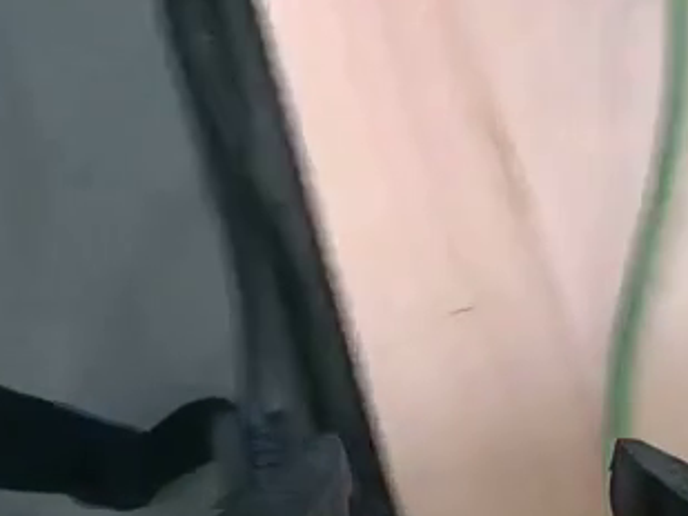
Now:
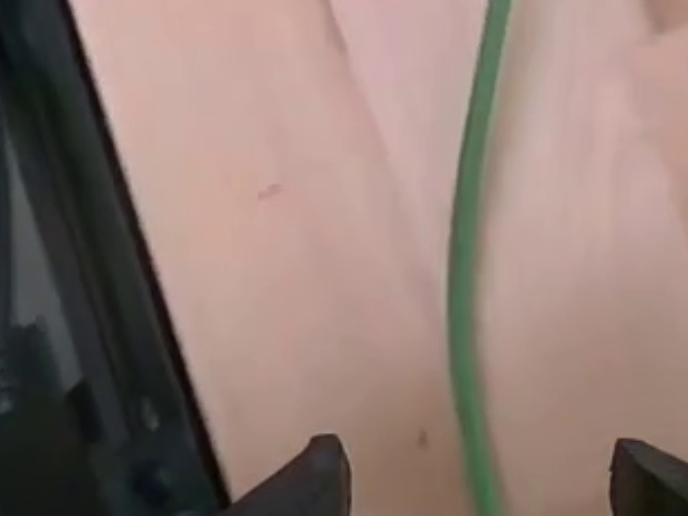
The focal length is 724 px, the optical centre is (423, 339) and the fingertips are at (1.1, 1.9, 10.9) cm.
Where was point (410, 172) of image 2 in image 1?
[578, 311]
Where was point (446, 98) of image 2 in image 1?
[609, 255]
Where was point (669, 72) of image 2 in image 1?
out of view
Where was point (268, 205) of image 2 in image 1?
[456, 320]
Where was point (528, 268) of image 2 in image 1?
[673, 392]
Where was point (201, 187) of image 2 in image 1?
[402, 303]
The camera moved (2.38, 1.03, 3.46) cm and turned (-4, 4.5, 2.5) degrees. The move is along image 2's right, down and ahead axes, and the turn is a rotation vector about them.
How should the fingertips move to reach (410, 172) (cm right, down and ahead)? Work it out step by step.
Same point in image 1: (578, 311)
Lens distortion: small
With the camera's turn undone = (578, 311) rotated by (4, -4.5, -2.5) degrees = (518, 255)
Disparity in x = 518 - 410 = 108 px
Pixels from centre = 518 - 423 = 95 px
Depth = (focal length * move right - pixels from centre * move ahead) / disparity = (724 * 2.38 - 95 * 3.46) / 108 = (1723.12 - 328.7) / 108 = 1394.42 / 108 = 12.9 cm
Right of the camera = (x - centre x) * depth / focal length = (410 - 423) * 12.9 / 724 = -0.2 cm
Down from the camera = (y - centre y) * depth / focal length = (172 - 339) * 12.9 / 724 = -3.0 cm
Offset = (right, down, depth) - fingertips = (-0.2, -3.0, 12.9) - (1.1, 1.9, 10.9) = (-1.3, -4.9, 2.0) cm
Between the fingers? no
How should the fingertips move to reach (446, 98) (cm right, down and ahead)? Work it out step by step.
Same point in image 1: (609, 255)
Lens distortion: small
With the camera's turn undone = (609, 255) rotated by (4, -4.5, -2.5) degrees = (546, 198)
Disparity in x = 546 - 446 = 100 px
Pixels from centre = 546 - 423 = 123 px
Depth = (focal length * move right - pixels from centre * move ahead) / disparity = (724 * 2.38 - 123 * 3.46) / 100 = (1723.12 - 425.58) / 100 = 1297.54 / 100 = 13.0 cm
Right of the camera = (x - centre x) * depth / focal length = (446 - 423) * 13.0 / 724 = 0.4 cm
Down from the camera = (y - centre y) * depth / focal length = (98 - 339) * 13.0 / 724 = -4.3 cm
Offset = (right, down, depth) - fingertips = (0.4, -4.3, 13.0) - (1.1, 1.9, 10.9) = (-0.7, -6.2, 2.1) cm
Between the fingers? no
